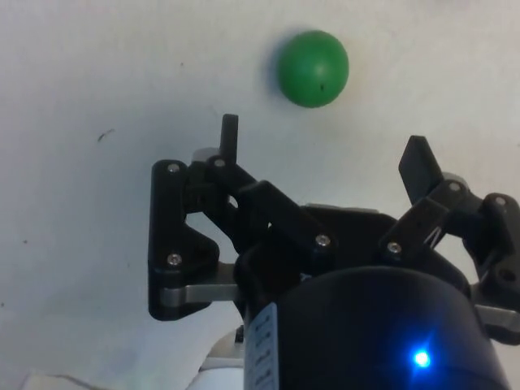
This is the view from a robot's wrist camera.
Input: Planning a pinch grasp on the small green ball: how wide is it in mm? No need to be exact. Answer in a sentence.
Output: To grasp the small green ball, the gripper must open about 40 millimeters.
